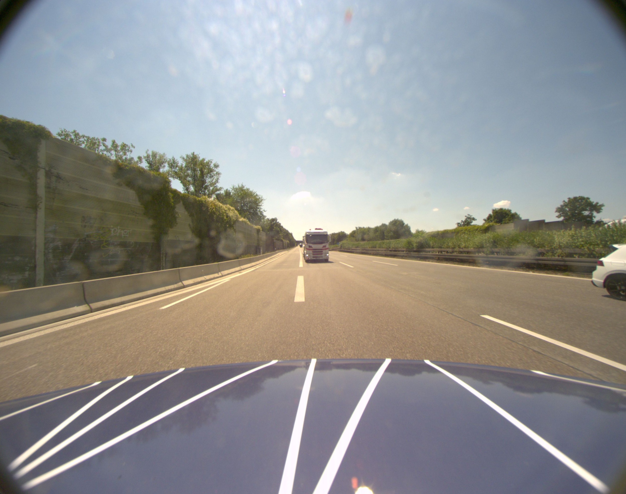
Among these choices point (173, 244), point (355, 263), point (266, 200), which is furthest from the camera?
point (266, 200)

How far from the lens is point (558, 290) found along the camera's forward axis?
23.1ft

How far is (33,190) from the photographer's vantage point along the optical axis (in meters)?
6.16

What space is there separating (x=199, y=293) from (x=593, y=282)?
12356 mm

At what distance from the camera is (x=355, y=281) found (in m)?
10.2

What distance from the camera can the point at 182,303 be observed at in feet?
23.5

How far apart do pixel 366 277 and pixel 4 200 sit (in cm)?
1237

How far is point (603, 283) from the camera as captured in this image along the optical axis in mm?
5673

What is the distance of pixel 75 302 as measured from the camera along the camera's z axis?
562 cm

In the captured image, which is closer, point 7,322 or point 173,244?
point 7,322

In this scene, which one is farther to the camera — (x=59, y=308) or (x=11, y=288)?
(x=11, y=288)

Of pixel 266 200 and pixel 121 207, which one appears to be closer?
pixel 121 207

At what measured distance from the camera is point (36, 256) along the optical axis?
6.21 m

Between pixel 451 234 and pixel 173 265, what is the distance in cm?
5139

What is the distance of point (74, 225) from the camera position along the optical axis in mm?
7083

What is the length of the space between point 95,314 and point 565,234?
19.5 metres

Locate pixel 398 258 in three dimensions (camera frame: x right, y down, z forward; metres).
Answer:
(9.73, 1.07, 25.30)

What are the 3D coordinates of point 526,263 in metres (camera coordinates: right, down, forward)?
(7.31, 0.47, 7.57)

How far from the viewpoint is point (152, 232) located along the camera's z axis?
9730 millimetres

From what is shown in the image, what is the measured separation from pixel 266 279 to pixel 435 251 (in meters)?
16.7

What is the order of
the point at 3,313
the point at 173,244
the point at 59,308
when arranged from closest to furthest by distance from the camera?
1. the point at 3,313
2. the point at 59,308
3. the point at 173,244

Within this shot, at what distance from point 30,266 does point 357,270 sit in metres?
13.9

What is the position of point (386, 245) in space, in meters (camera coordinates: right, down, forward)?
(9.99, -0.57, 30.43)
